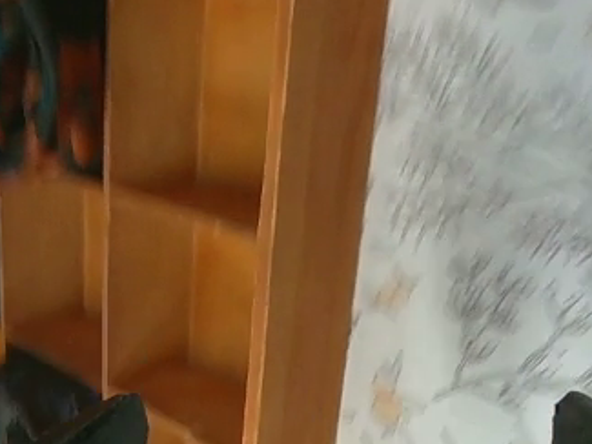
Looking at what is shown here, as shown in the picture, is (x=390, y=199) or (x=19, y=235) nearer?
(x=390, y=199)

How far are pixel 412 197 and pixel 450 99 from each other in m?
0.04

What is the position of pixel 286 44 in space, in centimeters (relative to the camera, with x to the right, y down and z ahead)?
(-0.2, -5.2, 21.9)

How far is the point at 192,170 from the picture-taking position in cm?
31.3

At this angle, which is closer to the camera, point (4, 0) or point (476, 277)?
point (476, 277)

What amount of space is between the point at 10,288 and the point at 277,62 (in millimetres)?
202

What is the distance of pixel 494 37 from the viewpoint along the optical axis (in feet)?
0.74

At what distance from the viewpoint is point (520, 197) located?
0.22 m

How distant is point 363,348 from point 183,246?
98mm

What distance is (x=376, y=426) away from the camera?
269 mm

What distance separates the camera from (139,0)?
0.908 feet

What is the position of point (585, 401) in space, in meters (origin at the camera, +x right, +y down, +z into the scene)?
(0.053, 0.033, 0.125)

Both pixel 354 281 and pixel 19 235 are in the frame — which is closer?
pixel 354 281

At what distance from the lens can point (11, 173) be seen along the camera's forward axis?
0.32m

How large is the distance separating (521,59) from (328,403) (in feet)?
0.47

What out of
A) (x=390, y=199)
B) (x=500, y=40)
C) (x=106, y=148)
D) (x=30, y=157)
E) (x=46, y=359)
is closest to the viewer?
(x=500, y=40)

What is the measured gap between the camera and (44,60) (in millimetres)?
269

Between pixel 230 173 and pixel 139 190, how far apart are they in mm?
39

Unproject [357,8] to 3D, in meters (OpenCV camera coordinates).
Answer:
(0.020, -0.069, 0.240)

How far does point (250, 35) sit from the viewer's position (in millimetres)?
293

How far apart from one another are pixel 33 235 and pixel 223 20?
0.469 feet

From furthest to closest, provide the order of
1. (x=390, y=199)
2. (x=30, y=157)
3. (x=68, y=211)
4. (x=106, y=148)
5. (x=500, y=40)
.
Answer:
(x=68, y=211), (x=30, y=157), (x=106, y=148), (x=390, y=199), (x=500, y=40)

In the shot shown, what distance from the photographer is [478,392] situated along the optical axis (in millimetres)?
239
